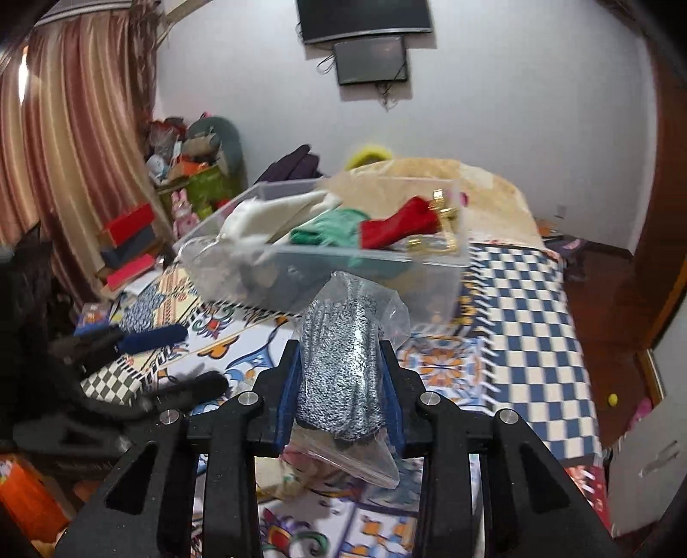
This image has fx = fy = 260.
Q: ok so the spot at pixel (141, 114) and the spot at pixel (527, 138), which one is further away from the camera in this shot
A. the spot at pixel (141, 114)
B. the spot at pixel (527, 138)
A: A.
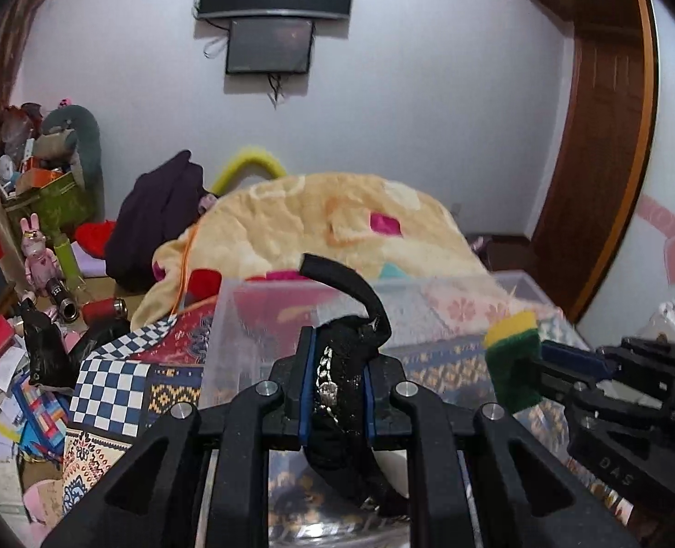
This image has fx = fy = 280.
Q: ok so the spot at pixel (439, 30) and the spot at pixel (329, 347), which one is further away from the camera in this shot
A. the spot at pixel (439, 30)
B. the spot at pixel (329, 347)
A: A.
